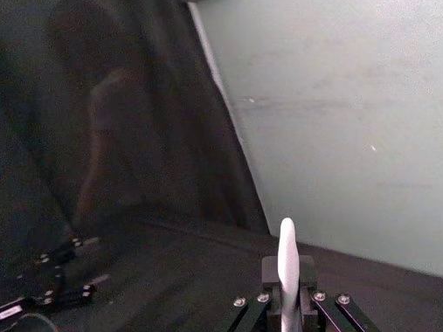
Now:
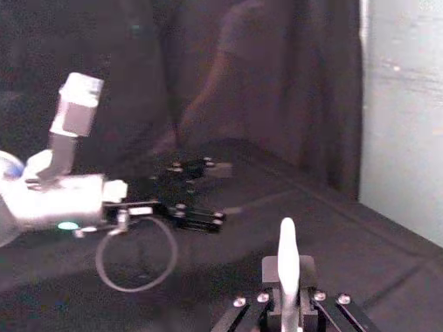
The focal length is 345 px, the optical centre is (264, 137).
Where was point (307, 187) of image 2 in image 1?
[195, 229]
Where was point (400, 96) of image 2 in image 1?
[263, 122]
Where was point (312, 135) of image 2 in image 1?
[205, 179]
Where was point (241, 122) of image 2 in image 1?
[134, 188]
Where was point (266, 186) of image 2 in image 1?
[159, 242]
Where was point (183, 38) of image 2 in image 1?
[49, 130]
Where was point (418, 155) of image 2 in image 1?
[293, 166]
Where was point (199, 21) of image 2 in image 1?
[61, 110]
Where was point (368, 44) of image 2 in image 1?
[223, 86]
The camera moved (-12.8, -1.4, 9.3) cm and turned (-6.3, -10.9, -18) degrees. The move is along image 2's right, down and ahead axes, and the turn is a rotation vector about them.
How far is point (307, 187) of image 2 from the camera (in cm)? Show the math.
Same point in image 1: (195, 229)
Lens distortion: small
Corrected for the turn = (195, 229) rotated by (6.3, 10.9, 18) degrees = (243, 174)
Disparity in x = 243 − 307 = -64 px
Pixels from centre = 243 − 264 = -21 px
Depth = (focal length × move right − pixels from centre × move ahead) / disparity = (345 × (-12.8) − (-21) × 9.3) / (-64) = (-4416 − (-195.3)) / (-64) = -4220.7 / (-64) = 65.9 cm
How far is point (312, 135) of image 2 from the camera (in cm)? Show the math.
Same point in image 1: (205, 179)
Lens distortion: small
Corrected for the turn = (205, 179) rotated by (6.3, 10.9, 18) degrees = (266, 131)
Disparity in x = 266 − 312 = -46 px
Pixels from centre = 266 − 264 = 2 px
Depth = (focal length × move right − pixels from centre × move ahead) / disparity = (345 × (-12.8) − 2 × 9.3) / (-46) = (-4416 − 18.6) / (-46) = -4434.6 / (-46) = 96.4 cm
